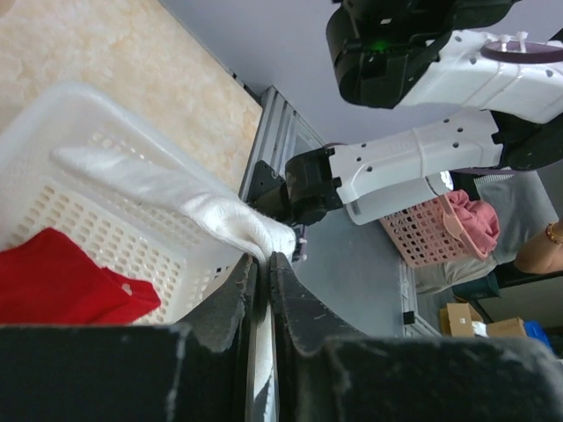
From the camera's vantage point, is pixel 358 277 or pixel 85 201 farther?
pixel 358 277

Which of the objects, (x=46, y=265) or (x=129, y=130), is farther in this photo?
(x=129, y=130)

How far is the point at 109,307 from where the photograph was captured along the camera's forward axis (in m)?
0.260

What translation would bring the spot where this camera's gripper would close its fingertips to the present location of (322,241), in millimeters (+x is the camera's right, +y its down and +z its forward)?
(83, 38, 570)

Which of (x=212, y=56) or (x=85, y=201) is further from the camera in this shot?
(x=212, y=56)

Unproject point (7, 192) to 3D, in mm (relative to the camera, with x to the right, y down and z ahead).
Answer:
(-214, -14, 285)

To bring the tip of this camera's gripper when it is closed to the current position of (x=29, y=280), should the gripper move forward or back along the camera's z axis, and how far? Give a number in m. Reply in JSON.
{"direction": "forward", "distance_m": 0.126}

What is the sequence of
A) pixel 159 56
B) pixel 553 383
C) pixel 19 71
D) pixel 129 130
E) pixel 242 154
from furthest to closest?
pixel 242 154 → pixel 159 56 → pixel 19 71 → pixel 129 130 → pixel 553 383

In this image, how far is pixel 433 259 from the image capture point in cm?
93.8

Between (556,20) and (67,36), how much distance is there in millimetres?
734

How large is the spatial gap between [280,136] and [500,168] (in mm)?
393

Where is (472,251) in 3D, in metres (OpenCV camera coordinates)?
(0.436, 0.093, 0.883)

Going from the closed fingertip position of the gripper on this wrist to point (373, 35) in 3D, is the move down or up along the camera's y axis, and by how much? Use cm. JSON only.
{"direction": "up", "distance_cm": 14.9}

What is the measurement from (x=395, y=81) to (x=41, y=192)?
1.087 feet

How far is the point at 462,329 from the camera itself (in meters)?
3.148

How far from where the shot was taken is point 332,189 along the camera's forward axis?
484mm

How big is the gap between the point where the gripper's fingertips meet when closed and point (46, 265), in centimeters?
22.3

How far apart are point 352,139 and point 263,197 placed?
0.374m

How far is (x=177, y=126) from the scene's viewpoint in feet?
1.742

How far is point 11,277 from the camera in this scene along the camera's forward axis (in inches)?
10.80

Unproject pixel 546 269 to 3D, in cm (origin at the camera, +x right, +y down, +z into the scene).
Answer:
(77.0, 17.0, 113.0)

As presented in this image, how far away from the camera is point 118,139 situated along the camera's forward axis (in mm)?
339

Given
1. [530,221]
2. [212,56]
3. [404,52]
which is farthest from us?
[530,221]

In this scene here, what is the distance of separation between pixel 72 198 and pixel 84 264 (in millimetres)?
125

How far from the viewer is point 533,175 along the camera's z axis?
44.62 inches

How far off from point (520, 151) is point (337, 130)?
46.5 centimetres

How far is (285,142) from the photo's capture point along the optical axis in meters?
0.741
